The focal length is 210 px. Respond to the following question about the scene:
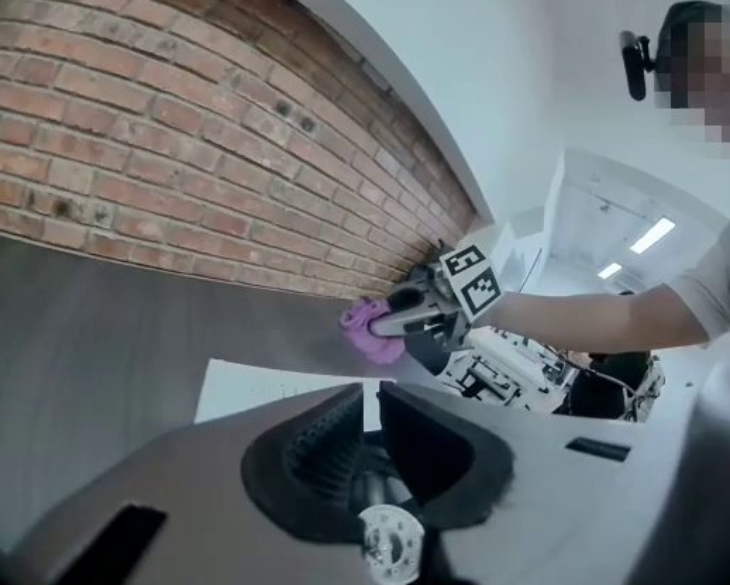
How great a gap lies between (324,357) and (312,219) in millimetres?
372

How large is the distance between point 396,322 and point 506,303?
184 mm

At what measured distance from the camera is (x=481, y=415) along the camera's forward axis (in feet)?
0.224

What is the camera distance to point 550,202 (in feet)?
3.136

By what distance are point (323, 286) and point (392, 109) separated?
2.029 ft

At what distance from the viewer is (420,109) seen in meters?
0.488

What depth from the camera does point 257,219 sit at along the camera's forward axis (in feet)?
1.556

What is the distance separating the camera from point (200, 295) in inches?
15.68

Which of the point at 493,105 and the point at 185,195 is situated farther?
the point at 493,105

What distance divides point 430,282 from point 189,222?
1.673 feet

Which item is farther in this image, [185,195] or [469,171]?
[469,171]

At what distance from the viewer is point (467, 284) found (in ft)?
0.826

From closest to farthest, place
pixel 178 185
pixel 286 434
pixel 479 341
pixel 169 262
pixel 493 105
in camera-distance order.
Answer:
1. pixel 286 434
2. pixel 178 185
3. pixel 169 262
4. pixel 493 105
5. pixel 479 341

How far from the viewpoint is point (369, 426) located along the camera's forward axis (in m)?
0.217

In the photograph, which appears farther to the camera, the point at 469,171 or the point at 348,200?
the point at 469,171

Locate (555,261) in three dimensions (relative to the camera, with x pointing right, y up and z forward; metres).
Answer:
(4.175, 0.622, 3.705)

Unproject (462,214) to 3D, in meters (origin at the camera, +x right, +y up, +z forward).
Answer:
(0.541, 0.424, 1.068)

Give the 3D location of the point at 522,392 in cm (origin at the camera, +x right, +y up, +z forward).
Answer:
(88.7, -58.2, 99.8)

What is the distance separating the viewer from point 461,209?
1.034m

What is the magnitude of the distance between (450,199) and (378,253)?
482 mm

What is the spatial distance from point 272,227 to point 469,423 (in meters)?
0.565

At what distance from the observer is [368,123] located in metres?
0.510

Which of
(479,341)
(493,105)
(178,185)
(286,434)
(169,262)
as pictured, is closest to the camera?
(286,434)
